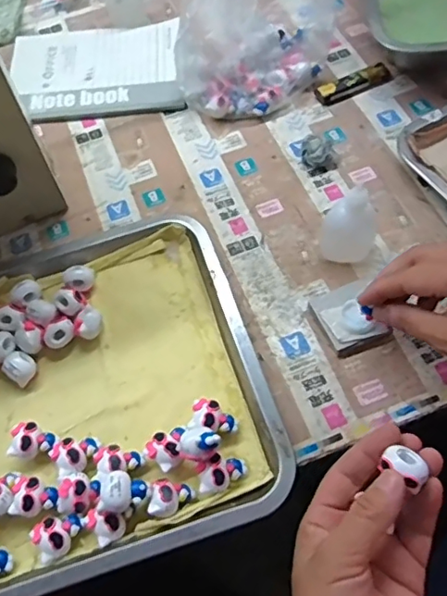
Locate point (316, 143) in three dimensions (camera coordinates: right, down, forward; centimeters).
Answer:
(8.8, -14.6, 51.3)

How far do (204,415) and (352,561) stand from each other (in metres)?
0.138

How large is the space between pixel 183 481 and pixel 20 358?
0.157 m

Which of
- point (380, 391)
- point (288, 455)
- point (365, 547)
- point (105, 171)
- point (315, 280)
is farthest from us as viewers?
point (105, 171)

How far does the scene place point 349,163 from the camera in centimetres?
52.4

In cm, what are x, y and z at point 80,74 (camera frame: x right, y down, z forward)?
(-15.8, -24.6, 58.4)

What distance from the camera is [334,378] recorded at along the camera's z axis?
1.371ft

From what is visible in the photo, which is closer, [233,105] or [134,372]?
[134,372]

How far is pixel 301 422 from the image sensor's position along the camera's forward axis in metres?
0.402

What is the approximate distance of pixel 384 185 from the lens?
511 millimetres

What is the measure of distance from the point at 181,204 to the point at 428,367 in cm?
25.4

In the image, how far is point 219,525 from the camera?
353mm

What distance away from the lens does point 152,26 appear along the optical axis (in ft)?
2.024

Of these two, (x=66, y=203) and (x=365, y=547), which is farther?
(x=66, y=203)

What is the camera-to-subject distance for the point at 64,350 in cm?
43.5

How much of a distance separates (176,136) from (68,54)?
17.8 cm

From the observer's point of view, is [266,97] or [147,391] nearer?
[147,391]

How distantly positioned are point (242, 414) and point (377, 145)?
30.0 centimetres

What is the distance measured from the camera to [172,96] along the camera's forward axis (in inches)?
22.25

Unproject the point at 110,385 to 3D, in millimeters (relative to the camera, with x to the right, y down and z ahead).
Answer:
(-88, 68, 420)

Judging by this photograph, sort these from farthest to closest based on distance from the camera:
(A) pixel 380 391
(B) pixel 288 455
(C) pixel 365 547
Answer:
(A) pixel 380 391, (B) pixel 288 455, (C) pixel 365 547

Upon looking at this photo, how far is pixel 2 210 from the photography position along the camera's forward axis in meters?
0.474

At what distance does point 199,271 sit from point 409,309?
171 millimetres
